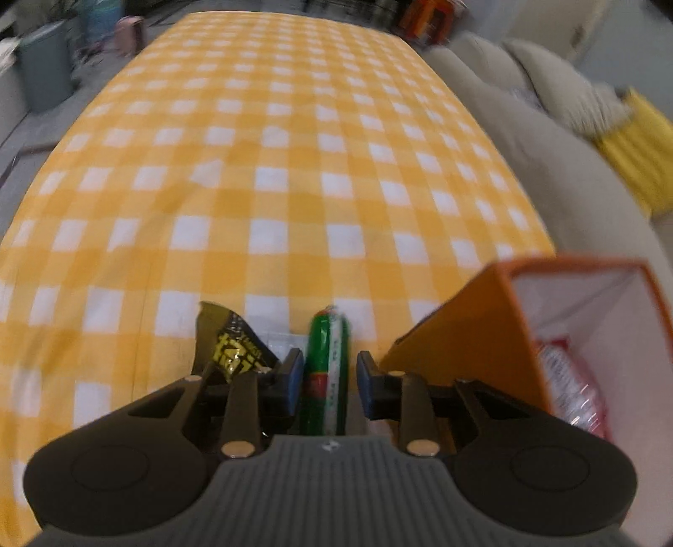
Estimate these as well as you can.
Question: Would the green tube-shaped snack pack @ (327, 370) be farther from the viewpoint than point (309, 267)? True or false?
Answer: False

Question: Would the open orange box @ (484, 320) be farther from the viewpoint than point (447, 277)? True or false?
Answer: False

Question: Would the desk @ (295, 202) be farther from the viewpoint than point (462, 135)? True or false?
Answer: False

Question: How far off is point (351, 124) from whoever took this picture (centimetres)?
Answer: 31.5 centimetres

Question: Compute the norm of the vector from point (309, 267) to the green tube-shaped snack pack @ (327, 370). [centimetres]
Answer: 9.1 centimetres

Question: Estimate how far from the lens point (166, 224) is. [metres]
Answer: 0.197 metres

